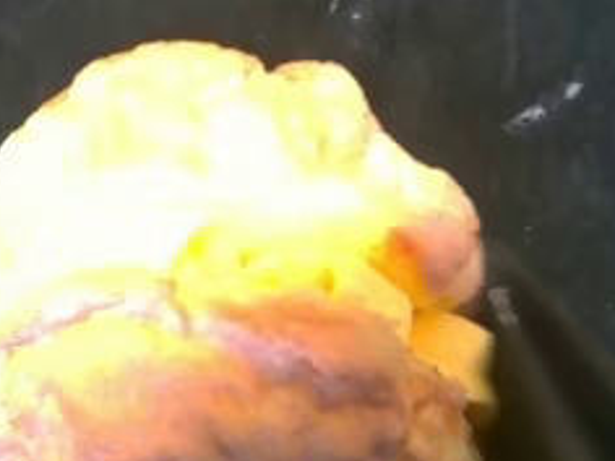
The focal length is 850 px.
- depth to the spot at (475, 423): 9.9 centimeters
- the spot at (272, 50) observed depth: 11.8 centimeters
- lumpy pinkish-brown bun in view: yes
